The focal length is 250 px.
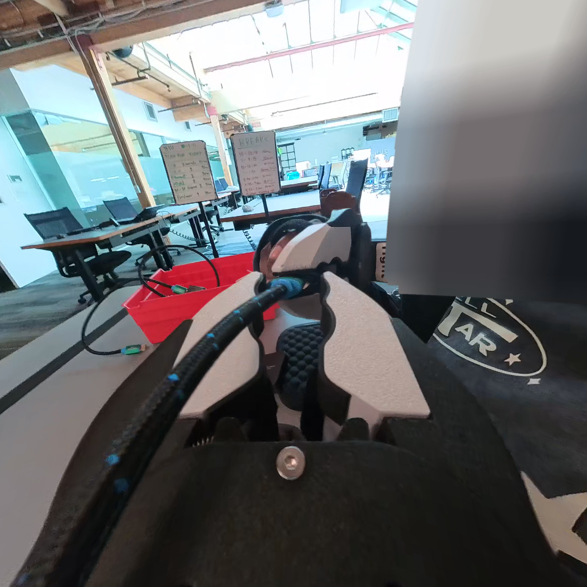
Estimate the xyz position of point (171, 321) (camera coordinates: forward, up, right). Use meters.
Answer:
(0.491, -0.056, -0.244)

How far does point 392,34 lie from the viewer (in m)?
4.71

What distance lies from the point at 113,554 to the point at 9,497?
415 millimetres

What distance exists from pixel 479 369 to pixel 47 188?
6527 mm

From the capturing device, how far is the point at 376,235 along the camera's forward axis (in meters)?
3.30

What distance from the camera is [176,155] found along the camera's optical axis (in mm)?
1405

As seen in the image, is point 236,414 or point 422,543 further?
point 236,414

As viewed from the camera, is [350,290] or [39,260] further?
[39,260]

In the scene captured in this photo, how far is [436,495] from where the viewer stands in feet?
0.15

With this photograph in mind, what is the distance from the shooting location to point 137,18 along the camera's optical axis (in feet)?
10.53

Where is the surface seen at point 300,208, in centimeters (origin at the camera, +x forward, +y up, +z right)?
(175.6, 60.3, 5.1)

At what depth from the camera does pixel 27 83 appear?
12.393 ft

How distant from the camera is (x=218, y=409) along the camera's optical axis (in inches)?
2.50

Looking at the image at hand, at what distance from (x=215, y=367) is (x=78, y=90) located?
23.217 ft

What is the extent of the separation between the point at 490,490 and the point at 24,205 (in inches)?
245.91

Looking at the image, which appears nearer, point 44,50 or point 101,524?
point 101,524

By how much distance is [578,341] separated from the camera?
0.17m
